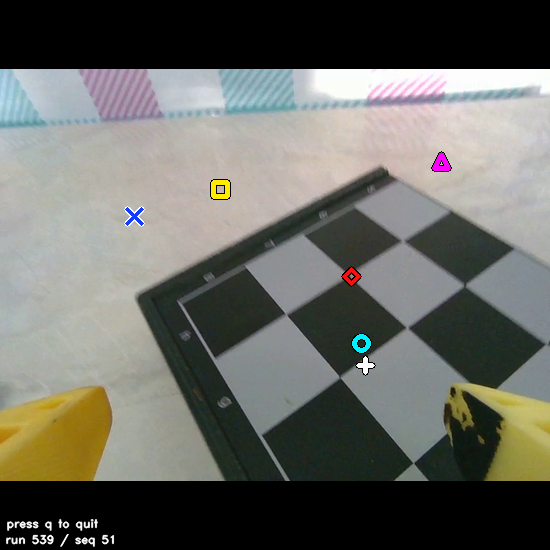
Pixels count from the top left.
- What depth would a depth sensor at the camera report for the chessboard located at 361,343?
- About 15 cm.
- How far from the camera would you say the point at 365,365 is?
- About 15 cm.
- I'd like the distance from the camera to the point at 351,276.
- About 18 cm.
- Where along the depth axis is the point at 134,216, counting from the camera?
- About 29 cm.
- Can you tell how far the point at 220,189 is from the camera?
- About 31 cm.
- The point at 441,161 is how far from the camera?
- About 30 cm.
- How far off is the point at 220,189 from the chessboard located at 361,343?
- About 21 cm.
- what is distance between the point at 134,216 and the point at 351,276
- About 21 cm.
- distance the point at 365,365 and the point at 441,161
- About 24 cm.
